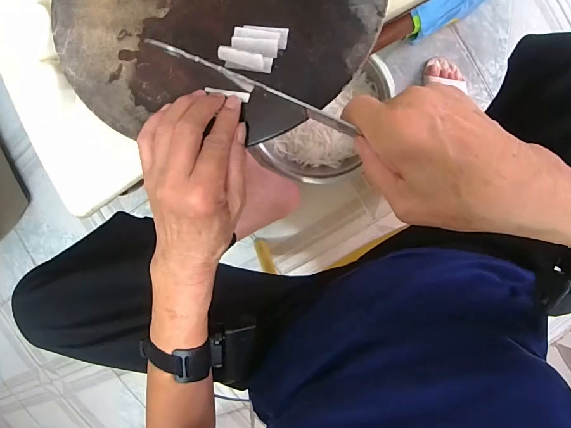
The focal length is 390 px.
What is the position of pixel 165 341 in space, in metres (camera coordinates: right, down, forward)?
(-0.101, 0.111, 0.312)

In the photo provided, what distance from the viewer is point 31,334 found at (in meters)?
0.37

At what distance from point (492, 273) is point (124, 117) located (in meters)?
0.37

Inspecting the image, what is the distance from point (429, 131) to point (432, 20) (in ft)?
1.84

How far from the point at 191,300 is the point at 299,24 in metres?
0.24

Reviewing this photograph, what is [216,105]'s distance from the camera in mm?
282

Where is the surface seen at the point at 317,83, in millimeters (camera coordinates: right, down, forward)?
(25, -100, 289)

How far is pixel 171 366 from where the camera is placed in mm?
315

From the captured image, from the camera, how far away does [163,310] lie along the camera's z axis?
31.0 cm

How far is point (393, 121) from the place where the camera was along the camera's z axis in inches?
7.26

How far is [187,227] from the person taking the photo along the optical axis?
0.915 ft

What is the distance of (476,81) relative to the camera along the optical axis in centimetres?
74.7

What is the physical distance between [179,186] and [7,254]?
3.448 feet

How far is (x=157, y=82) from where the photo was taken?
0.30 m

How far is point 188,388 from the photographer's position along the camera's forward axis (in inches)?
12.70

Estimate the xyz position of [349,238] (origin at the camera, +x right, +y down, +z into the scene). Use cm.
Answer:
(14.1, 5.5, 85.2)
